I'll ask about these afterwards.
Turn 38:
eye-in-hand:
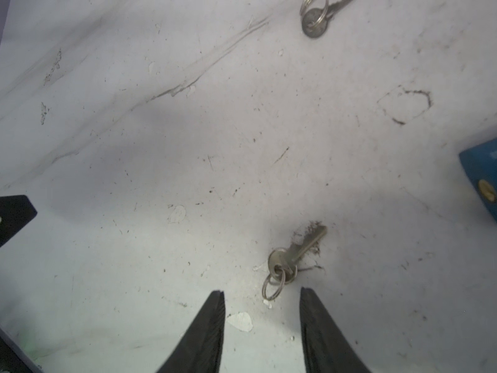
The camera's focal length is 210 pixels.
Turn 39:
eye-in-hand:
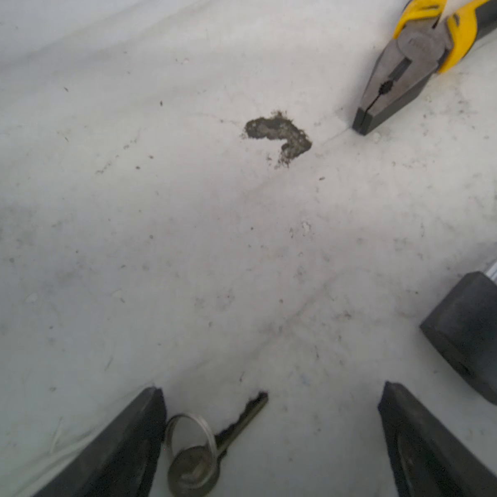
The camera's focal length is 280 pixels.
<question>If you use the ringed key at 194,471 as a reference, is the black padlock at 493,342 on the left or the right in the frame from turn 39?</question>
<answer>right</answer>
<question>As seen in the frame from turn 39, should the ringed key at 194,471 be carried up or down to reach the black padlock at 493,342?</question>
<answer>up</answer>
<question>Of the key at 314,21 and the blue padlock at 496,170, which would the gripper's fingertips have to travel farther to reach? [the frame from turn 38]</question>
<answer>key</answer>
